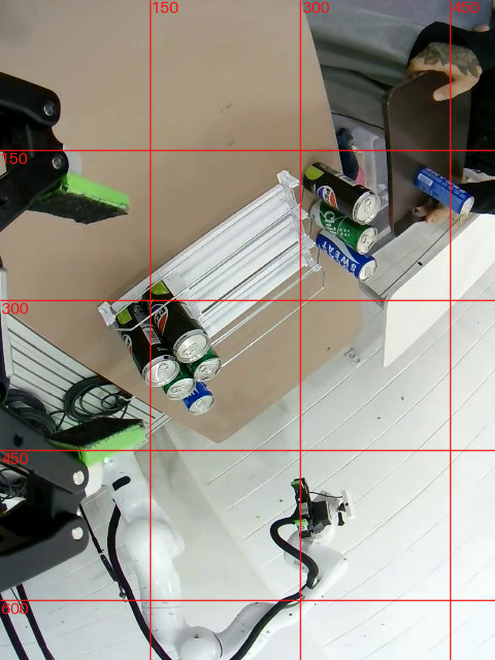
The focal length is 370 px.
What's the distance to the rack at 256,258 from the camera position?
Roughly 2.2 ft
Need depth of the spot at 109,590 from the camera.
Roughly 5.8 ft
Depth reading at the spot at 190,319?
Roughly 1.7 ft
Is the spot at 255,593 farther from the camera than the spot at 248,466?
No
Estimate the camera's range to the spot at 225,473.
Roughly 6.7 ft
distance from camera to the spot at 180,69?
Roughly 1.3 ft
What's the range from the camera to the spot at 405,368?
Roughly 6.5 ft
